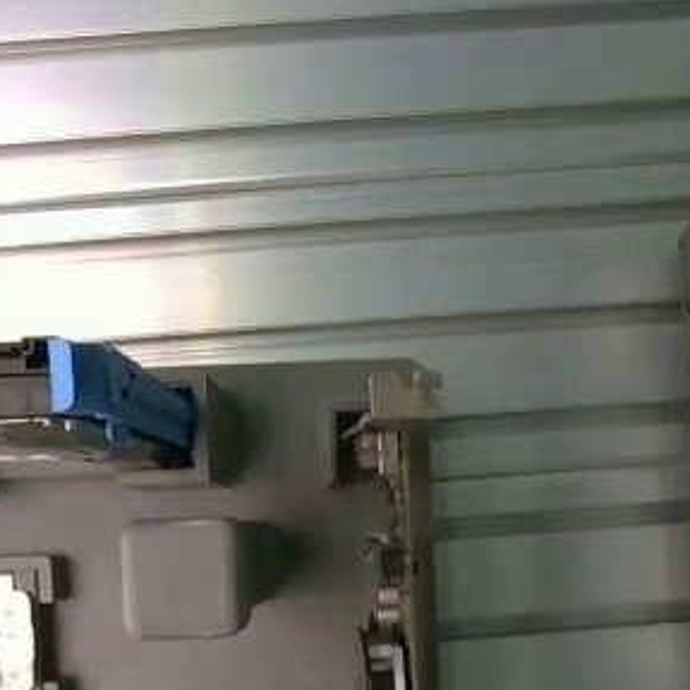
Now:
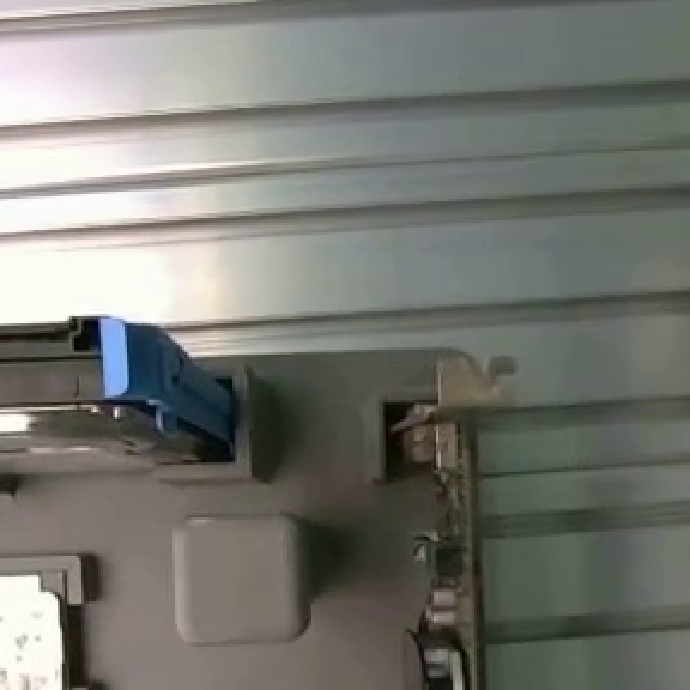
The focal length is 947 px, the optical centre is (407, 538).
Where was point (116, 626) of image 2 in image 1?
[85, 623]
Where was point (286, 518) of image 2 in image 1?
[225, 522]
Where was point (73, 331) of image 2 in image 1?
[25, 351]
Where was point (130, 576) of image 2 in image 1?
[97, 575]
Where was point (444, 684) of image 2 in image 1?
[386, 677]
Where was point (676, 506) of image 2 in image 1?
[622, 509]
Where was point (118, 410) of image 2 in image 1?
[69, 423]
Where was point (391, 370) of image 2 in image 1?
[344, 380]
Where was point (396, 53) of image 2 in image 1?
[354, 77]
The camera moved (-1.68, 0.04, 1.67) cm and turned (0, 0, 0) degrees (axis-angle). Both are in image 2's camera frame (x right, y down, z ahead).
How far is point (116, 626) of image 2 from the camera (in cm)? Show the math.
Same point in image 1: (85, 623)
Lens distortion: small
Without the rotation = (85, 623) rotated by (0, 0, 0) degrees = (85, 623)
Parallax in x = 85 - 116 = -31 px
Pixels from centre = 85 - 407 = -322 px
Depth = (focal length × move right - pixels from centre × move ahead) / parallax = (947 × (-1.68) - (-322) × 1.67) / (-31) = (-1590.96 - (-537.74)) / (-31) = -1053.22 / (-31) = 34.0 cm
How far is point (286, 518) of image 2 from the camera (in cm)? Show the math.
Same point in image 1: (225, 522)
Lens distortion: small
Without the rotation = (225, 522) rotated by (0, 0, 0) degrees = (225, 522)
Parallax in x = 225 - 286 = -61 px
Pixels from centre = 225 - 407 = -182 px
Depth = (focal length × move right - pixels from centre × move ahead) / parallax = (947 × (-1.68) - (-182) × 1.67) / (-61) = (-1590.96 - (-303.94)) / (-61) = -1287.02 / (-61) = 21.1 cm
